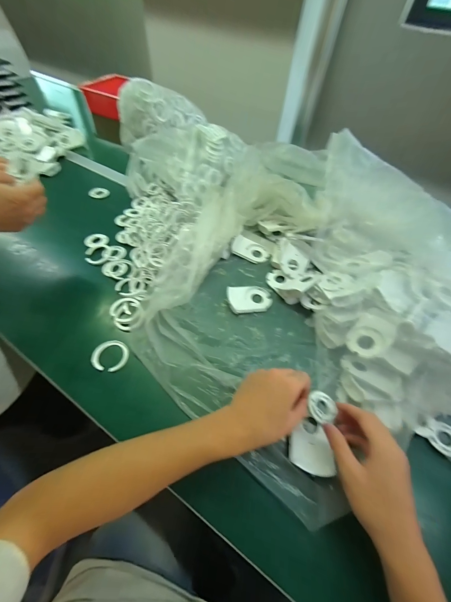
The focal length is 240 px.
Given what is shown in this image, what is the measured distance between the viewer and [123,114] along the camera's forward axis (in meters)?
0.716

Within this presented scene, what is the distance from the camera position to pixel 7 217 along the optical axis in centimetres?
36.7

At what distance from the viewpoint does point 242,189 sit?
1.783 ft

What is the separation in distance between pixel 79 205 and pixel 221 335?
2.313 ft

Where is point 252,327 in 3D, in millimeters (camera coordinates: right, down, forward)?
(50, 48, 439)

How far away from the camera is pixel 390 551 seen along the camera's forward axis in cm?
23.1

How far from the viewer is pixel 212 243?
1.536 ft

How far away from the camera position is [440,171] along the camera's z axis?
1.517m

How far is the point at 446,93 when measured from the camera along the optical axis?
4.604 feet

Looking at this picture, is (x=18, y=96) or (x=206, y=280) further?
(x=18, y=96)

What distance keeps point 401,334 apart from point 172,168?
59.3 cm

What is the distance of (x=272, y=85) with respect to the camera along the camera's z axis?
1352 millimetres

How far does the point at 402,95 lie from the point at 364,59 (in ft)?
1.225

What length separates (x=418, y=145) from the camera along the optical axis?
1601 millimetres

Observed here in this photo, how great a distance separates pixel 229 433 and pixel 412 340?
283 mm

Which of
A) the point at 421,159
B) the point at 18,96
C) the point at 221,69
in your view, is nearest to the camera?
the point at 18,96

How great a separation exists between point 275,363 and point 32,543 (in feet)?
1.095

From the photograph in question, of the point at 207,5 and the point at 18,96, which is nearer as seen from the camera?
the point at 18,96

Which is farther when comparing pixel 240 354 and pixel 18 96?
pixel 18 96

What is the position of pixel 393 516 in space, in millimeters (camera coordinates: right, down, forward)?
(167, 214, 242)

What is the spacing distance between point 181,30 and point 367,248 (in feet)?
5.168

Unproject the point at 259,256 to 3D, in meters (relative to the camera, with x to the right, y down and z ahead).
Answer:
(0.076, -0.101, 0.548)

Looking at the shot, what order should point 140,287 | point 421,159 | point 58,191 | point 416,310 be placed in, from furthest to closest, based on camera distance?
point 421,159, point 58,191, point 140,287, point 416,310
